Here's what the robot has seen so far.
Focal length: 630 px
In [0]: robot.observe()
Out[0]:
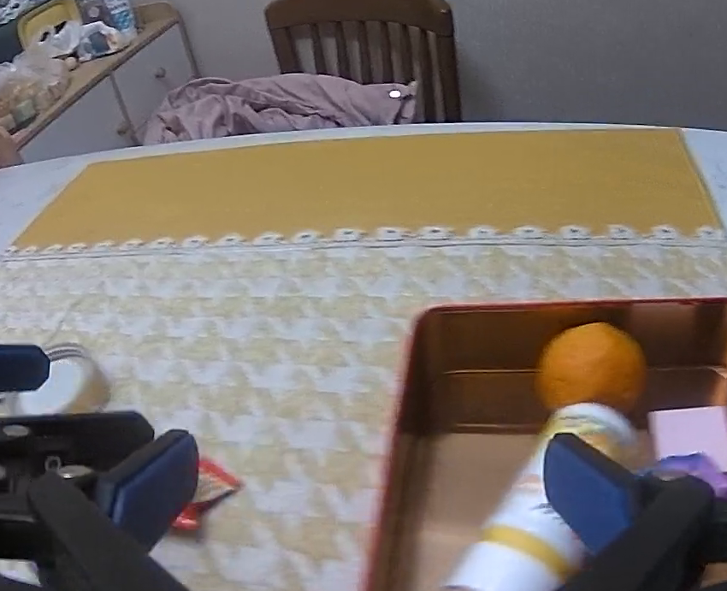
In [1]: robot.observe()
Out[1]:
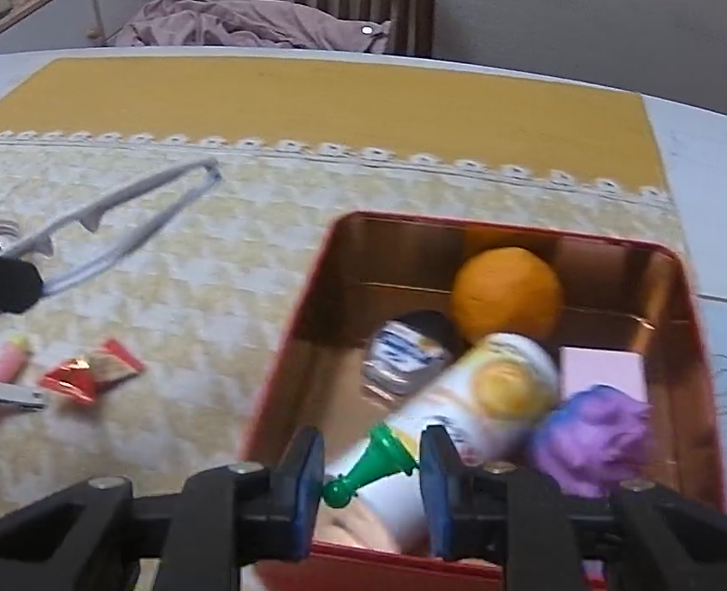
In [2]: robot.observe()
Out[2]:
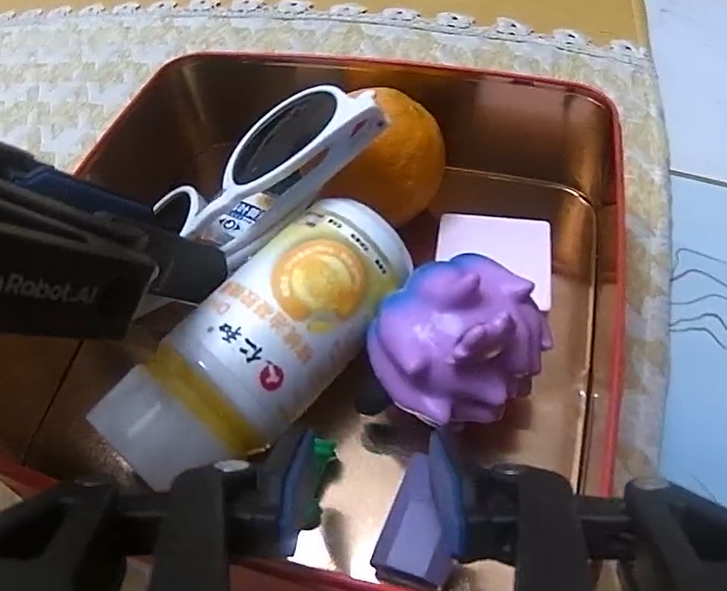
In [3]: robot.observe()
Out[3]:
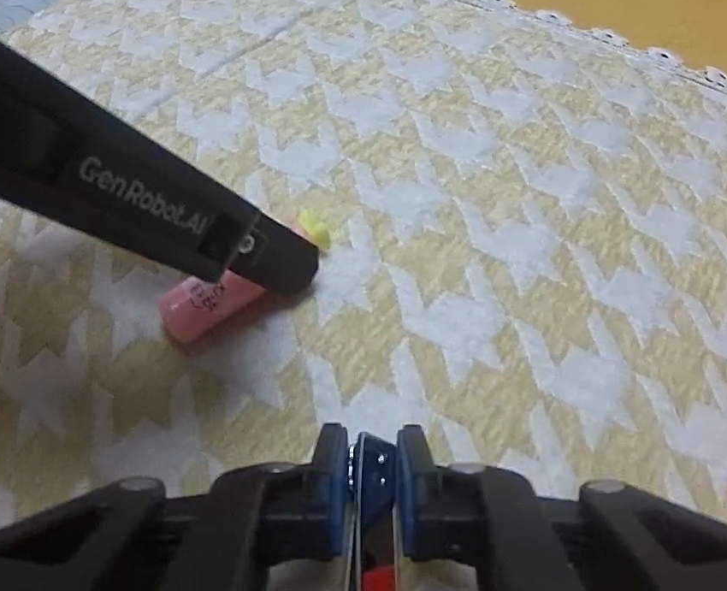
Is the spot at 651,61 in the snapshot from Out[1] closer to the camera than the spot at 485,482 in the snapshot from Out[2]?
no
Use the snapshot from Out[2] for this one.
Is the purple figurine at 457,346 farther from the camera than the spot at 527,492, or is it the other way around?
purple figurine at 457,346
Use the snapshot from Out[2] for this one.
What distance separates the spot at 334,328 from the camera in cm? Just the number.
18.4
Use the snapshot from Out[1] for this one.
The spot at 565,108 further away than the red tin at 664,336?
yes
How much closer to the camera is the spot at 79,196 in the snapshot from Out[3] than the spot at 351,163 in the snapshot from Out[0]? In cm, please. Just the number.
50.9
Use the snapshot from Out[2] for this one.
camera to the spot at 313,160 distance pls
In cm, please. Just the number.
19.8
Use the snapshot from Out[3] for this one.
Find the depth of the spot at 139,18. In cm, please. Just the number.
33.8
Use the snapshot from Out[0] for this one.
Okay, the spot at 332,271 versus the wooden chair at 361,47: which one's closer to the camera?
spot at 332,271
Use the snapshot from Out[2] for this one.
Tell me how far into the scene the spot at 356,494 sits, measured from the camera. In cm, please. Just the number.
19.5
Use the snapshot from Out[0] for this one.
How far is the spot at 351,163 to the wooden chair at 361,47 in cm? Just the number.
72.5
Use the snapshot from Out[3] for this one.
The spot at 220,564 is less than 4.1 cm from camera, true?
no
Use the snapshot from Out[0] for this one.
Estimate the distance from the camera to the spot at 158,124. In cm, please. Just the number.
112.7
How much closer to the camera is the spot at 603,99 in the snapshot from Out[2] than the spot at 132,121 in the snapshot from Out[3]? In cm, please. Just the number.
5.9
